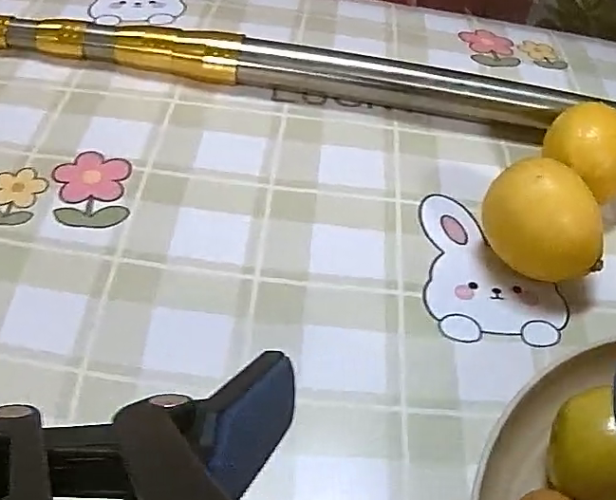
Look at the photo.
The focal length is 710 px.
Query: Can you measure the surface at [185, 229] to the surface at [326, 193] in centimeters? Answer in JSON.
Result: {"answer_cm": 7.6}
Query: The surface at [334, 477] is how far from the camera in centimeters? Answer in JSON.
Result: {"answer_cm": 26.2}
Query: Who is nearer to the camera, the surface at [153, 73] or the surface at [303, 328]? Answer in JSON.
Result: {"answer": "surface at [303, 328]"}
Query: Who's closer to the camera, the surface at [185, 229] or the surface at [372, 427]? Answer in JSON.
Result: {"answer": "surface at [372, 427]"}
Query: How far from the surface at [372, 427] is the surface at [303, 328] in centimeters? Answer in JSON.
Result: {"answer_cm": 5.5}
